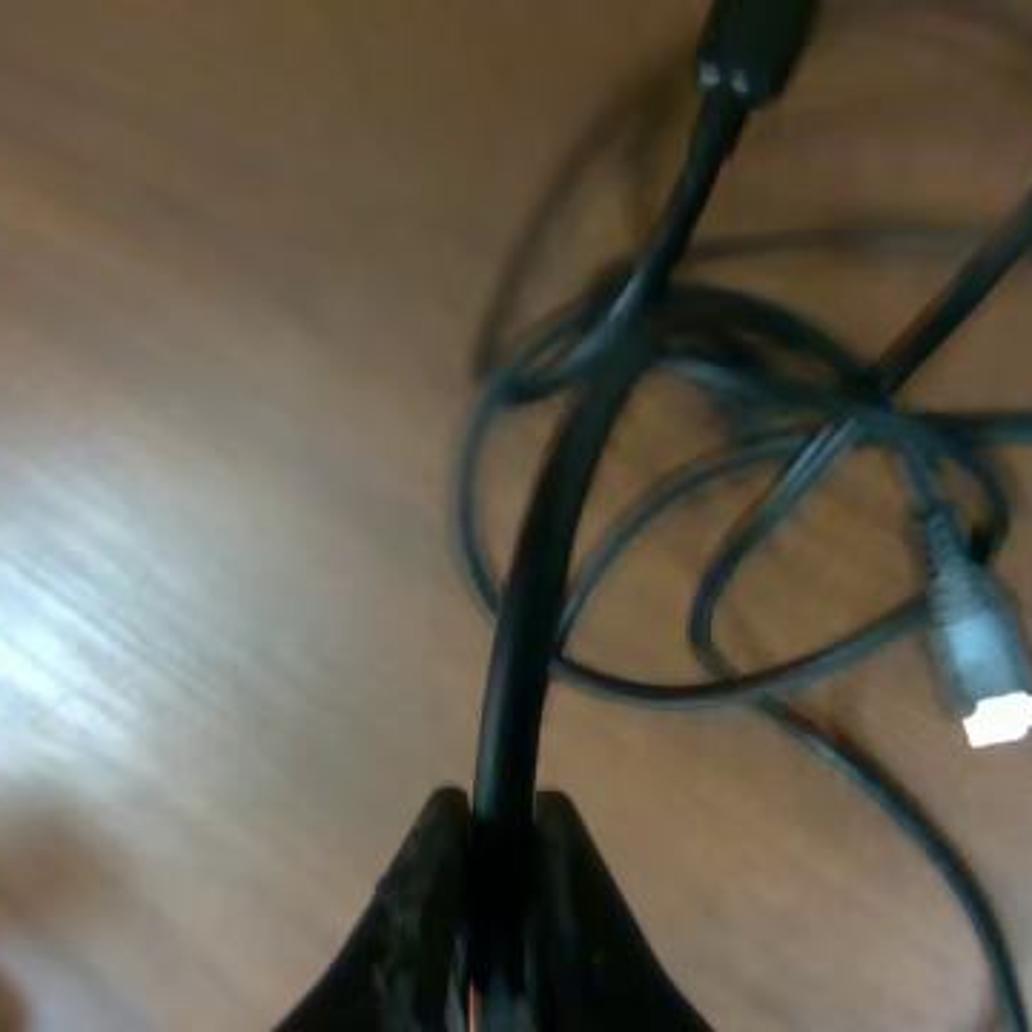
Could you estimate how far the small connector seen at (981, 663) is from the camera (inches)? Tell me briefly.
Roughly 9.0 inches.
What's the physical length of the small connector seen at (981, 663) (inches)? Tell me briefly.
Estimated 2.4 inches.
